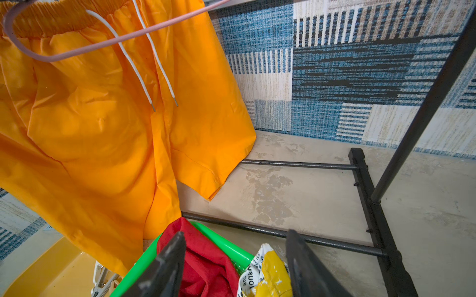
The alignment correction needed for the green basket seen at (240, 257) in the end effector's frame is 0.006 metres right and 0.162 metres down.
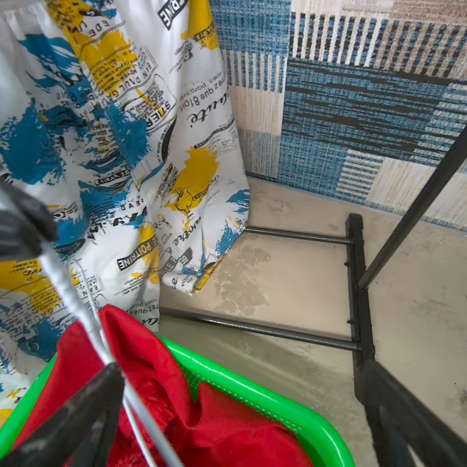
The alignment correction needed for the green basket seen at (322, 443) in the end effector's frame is 0.085 metres right and 0.226 metres down.
